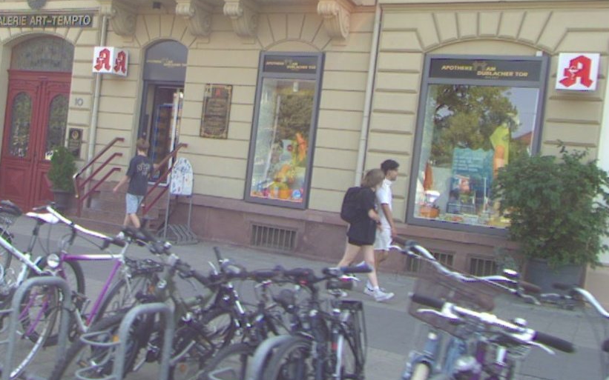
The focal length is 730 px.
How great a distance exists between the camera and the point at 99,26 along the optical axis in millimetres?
15015

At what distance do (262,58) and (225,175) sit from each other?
2.21m

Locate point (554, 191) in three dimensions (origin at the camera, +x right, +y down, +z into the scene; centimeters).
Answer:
(330, 2, 1066)

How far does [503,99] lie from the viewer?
50.1ft

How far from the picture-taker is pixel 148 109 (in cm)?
1520

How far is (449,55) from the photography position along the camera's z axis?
41.1ft

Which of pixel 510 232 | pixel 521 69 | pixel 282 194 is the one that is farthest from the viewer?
pixel 282 194

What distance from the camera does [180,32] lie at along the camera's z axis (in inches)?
567

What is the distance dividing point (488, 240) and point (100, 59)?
26.3 ft

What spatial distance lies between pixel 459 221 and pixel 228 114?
457 centimetres

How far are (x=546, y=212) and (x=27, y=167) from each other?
1090cm

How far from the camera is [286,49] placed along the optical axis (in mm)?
13677

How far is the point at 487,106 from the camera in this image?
15.3 m

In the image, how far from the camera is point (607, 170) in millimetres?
11834

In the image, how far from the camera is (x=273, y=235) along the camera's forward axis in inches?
543

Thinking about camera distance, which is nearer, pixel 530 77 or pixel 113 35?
pixel 530 77

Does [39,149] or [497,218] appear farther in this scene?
[39,149]

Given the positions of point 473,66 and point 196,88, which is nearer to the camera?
point 473,66

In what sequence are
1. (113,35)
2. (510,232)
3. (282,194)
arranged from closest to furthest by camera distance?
(510,232), (282,194), (113,35)

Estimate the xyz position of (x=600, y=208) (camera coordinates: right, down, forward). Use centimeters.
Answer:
(399, 25, 1098)

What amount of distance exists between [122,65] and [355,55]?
474cm

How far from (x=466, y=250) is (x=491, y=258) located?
1.28ft

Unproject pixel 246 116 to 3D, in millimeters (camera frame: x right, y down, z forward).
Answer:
(-1112, -1342, 13856)
